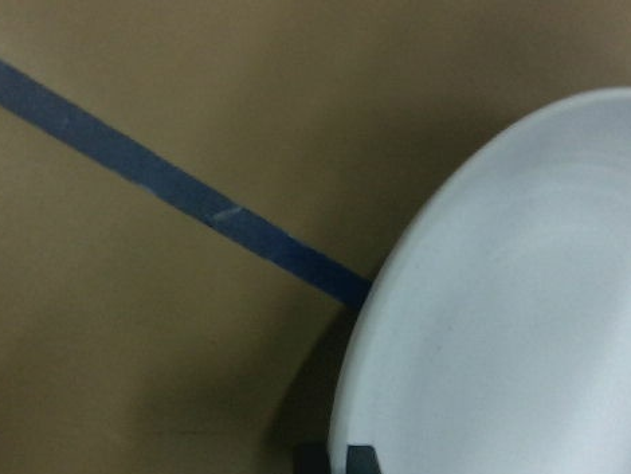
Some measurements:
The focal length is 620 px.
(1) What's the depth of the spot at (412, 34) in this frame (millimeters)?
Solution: 187 millimeters.
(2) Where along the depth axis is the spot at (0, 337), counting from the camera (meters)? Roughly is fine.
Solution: The camera is 0.16 meters from the spot at (0, 337).
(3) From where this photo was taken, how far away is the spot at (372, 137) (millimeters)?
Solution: Somewhere near 189 millimeters.
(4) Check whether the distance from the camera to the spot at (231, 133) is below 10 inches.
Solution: Yes
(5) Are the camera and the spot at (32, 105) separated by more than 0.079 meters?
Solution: Yes
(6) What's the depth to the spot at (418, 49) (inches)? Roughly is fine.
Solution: Roughly 7 inches.
